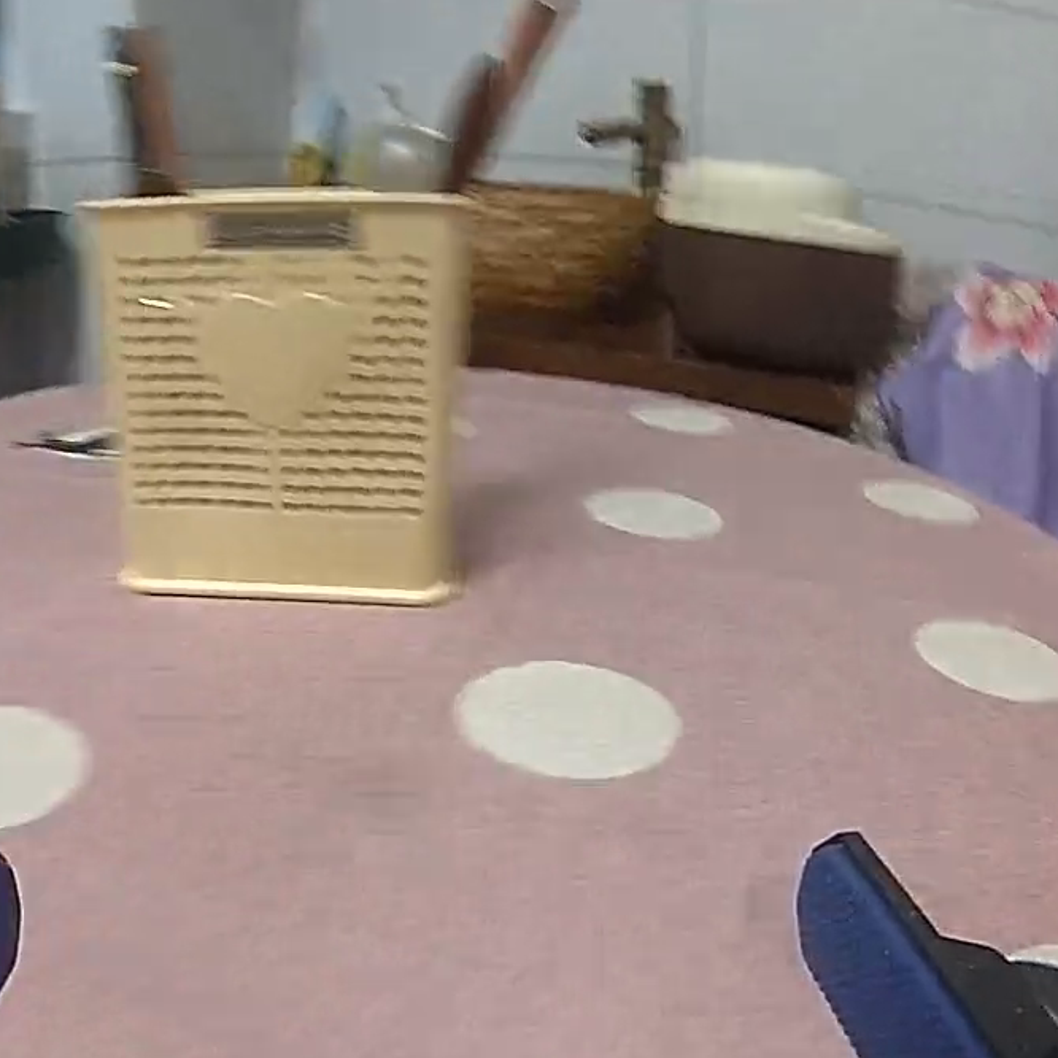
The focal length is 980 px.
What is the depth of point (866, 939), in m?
0.092
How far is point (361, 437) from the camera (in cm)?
36.2
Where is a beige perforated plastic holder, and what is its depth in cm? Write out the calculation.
Location: (286, 334)
Edges: (110, 396), (453, 396)
Size in the image = 453 - 110 = 343 px
Actual size: about 13.1 cm
Distance = focal length * actual size / size in the image = 980 * 13.1 / 343 = 37.4 cm
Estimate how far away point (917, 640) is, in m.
0.362
